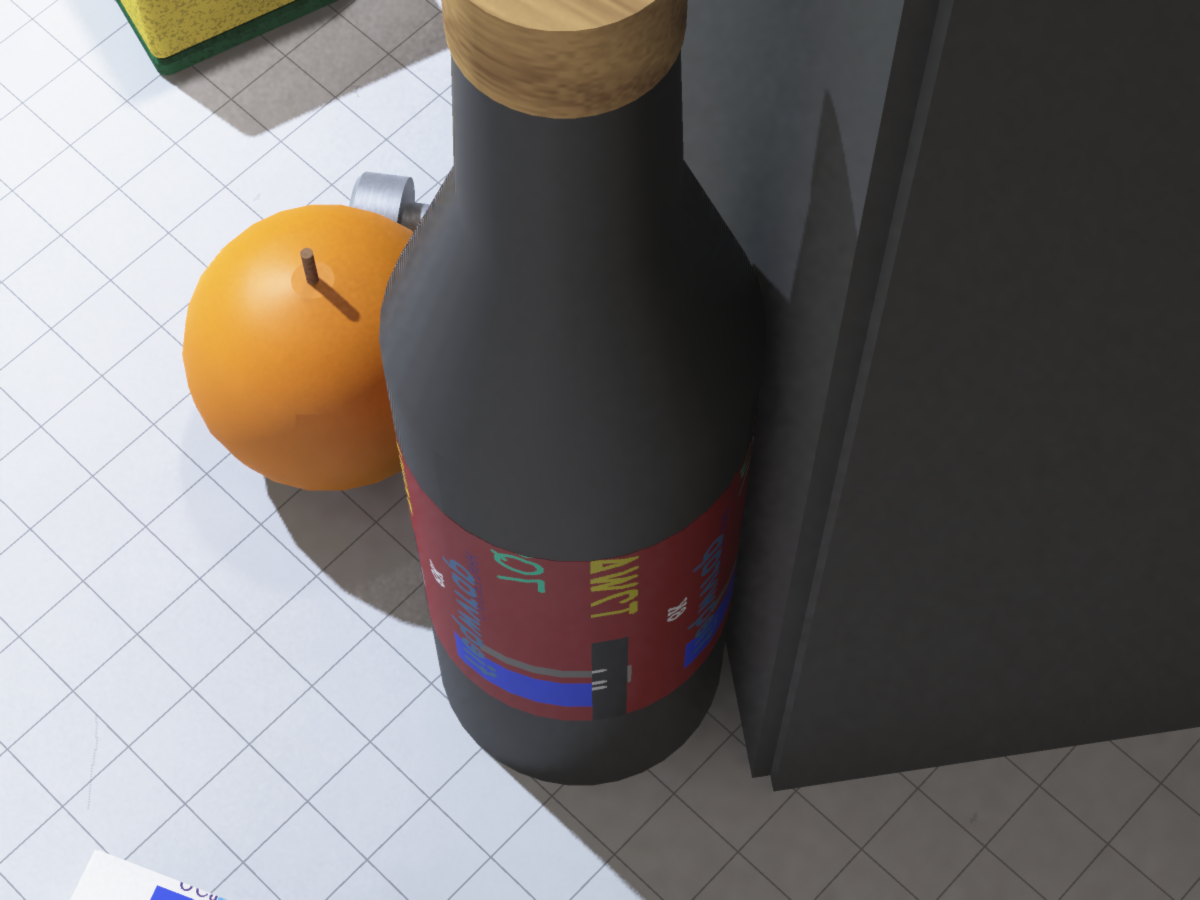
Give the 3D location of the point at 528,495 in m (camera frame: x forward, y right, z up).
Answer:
(0.325, -0.011, -0.007)

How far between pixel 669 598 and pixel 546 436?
0.210 ft

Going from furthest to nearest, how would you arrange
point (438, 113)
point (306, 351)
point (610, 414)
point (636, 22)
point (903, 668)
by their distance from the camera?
1. point (438, 113)
2. point (306, 351)
3. point (903, 668)
4. point (610, 414)
5. point (636, 22)

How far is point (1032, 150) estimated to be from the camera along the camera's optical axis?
0.801 ft

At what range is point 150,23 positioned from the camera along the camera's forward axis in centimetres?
50.8

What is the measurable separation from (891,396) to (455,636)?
13.2 cm

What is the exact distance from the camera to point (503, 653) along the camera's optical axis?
0.389m

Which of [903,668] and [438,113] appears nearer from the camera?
[903,668]

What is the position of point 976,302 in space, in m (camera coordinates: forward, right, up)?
(0.274, 0.047, 0.019)

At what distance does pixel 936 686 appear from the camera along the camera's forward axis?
1.326 feet

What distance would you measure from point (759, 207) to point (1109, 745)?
173 mm

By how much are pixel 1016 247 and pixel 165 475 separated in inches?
10.34

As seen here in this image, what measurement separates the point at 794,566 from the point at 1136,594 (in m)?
0.067

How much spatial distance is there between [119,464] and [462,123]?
225mm

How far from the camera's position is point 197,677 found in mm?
459

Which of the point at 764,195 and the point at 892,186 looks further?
the point at 764,195

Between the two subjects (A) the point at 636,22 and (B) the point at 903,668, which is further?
(B) the point at 903,668

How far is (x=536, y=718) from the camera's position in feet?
1.360

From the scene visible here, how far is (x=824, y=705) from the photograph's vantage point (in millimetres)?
404

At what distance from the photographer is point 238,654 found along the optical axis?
0.461 m

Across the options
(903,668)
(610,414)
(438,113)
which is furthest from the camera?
(438,113)

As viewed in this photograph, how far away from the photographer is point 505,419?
0.316 metres

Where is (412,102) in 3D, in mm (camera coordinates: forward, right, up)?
(524, -45, 83)
